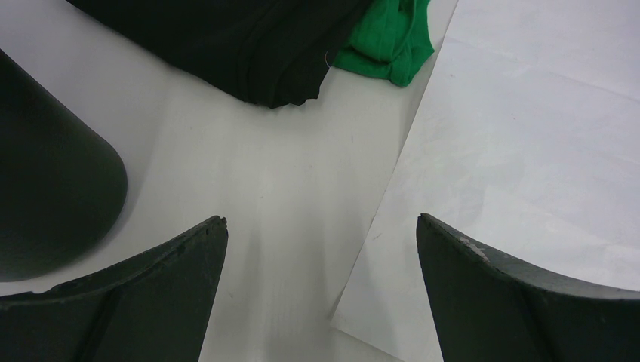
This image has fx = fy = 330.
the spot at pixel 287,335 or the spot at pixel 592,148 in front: the spot at pixel 287,335
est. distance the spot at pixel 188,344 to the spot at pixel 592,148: 0.284 meters
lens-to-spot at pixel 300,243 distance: 0.197 meters
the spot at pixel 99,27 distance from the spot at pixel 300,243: 0.256 meters
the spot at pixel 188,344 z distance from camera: 0.105 meters
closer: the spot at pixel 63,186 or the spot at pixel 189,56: the spot at pixel 63,186
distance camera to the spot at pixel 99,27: 0.274 meters
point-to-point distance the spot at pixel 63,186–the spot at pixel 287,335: 0.134 meters
